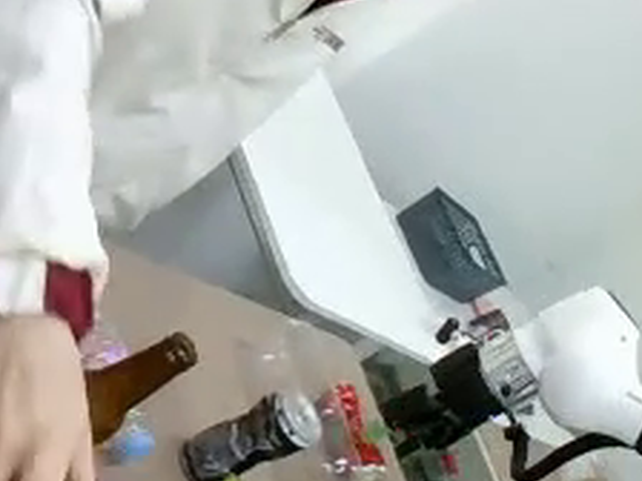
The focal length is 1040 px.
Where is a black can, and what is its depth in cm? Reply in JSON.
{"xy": [276, 428], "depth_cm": 92.6}
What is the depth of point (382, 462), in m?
1.37
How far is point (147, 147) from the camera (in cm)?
104.8
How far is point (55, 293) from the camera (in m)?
0.53
